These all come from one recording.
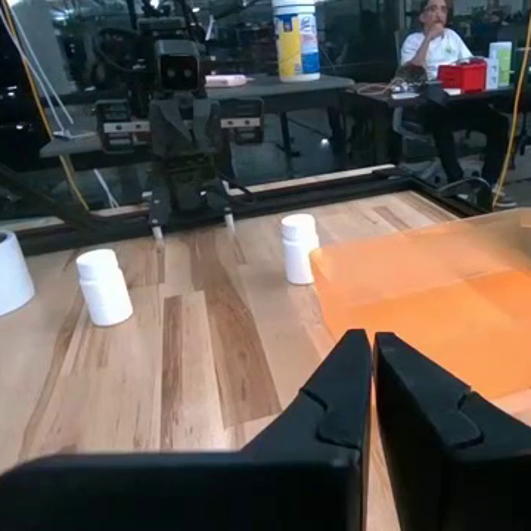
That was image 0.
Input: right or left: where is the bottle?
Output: left
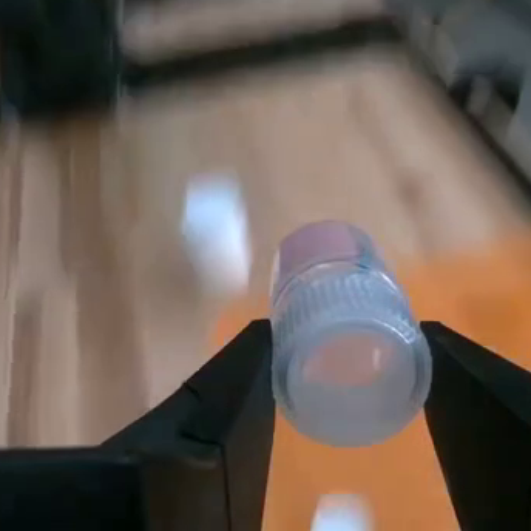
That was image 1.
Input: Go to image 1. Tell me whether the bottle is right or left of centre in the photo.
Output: right
